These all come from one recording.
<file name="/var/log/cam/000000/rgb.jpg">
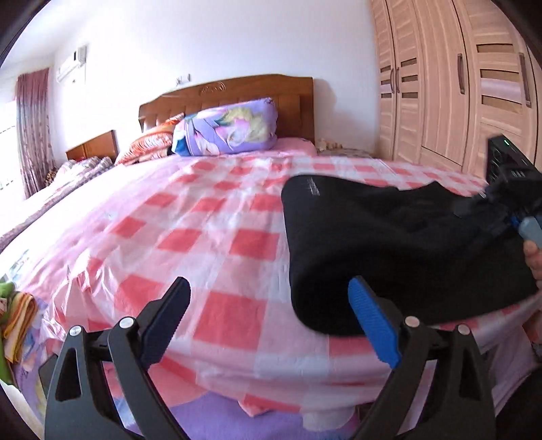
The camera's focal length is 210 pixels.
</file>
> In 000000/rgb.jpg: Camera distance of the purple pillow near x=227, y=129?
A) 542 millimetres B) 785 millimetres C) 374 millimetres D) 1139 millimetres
D
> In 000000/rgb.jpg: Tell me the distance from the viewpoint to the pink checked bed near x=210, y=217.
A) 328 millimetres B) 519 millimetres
A
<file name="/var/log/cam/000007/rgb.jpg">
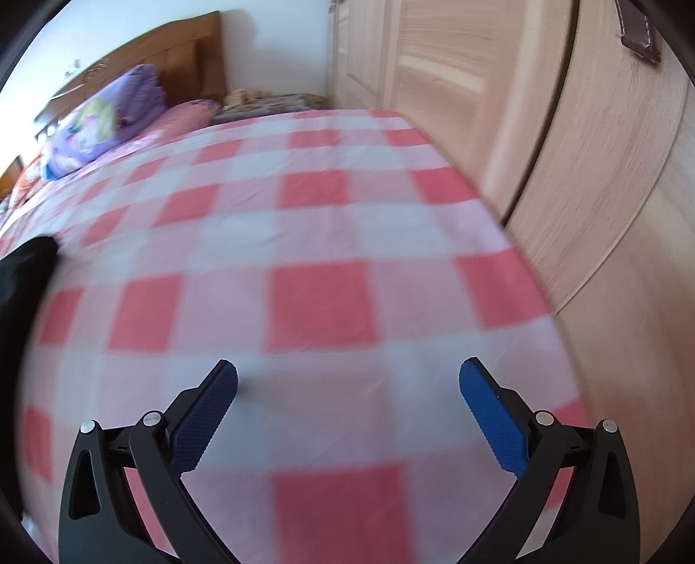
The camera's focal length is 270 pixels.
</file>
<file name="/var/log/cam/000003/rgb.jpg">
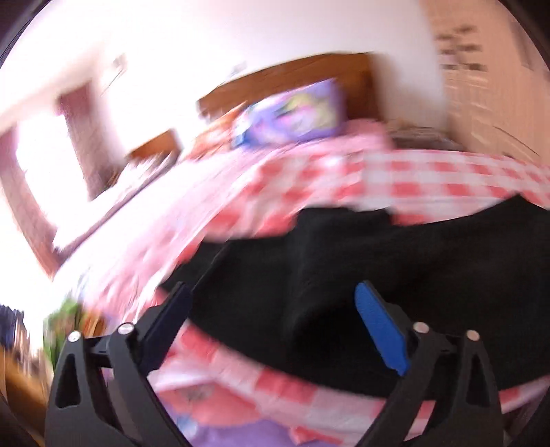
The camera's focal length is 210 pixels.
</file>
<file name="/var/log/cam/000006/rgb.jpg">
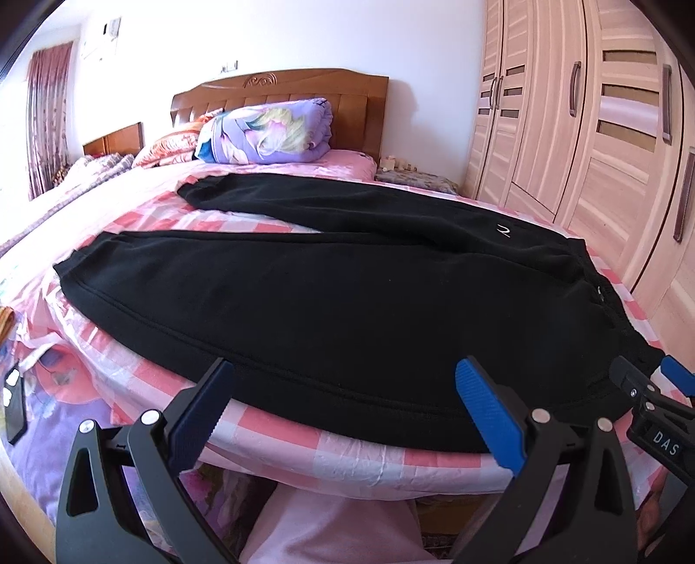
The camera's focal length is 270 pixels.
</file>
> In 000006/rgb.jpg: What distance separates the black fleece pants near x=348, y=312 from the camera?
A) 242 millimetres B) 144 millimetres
A
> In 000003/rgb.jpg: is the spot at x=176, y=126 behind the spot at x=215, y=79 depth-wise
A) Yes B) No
A
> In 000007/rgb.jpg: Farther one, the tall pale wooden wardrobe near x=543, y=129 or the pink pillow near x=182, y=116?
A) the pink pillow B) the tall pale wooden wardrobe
A
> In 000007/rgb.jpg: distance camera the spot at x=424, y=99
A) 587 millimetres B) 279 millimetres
B
